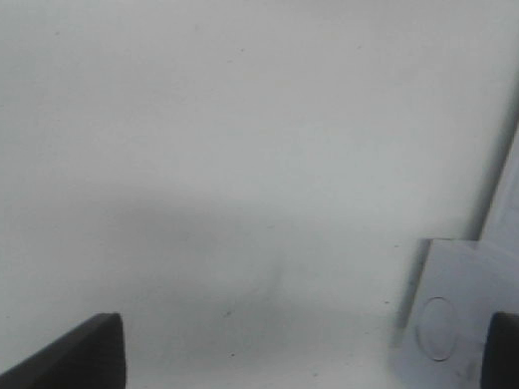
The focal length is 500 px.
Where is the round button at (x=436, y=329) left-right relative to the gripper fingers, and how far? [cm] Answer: right by 7.8 cm
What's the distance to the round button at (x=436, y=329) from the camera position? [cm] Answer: 29.0 cm
